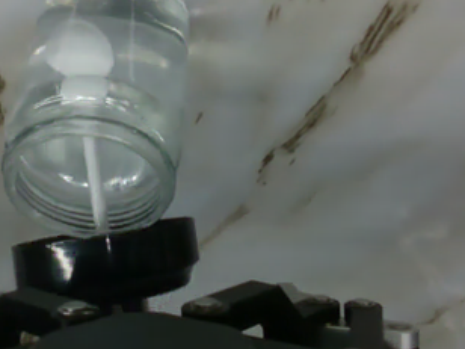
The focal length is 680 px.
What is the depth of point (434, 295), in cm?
43.2
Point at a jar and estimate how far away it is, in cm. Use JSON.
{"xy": [92, 130], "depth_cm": 21.3}
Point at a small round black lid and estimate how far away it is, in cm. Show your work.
Pixel: (115, 268)
Opposite edges: (17, 281), (198, 252)
Apparent span = √((198 - 17)² + (281 - 252)²) = 183 px
Real span ≈ 6.0 cm
Depth = focal length · real span / apparent span = 680 · 6.0 / 183 = 22.3 cm
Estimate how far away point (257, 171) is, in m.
0.366
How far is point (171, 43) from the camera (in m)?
0.275
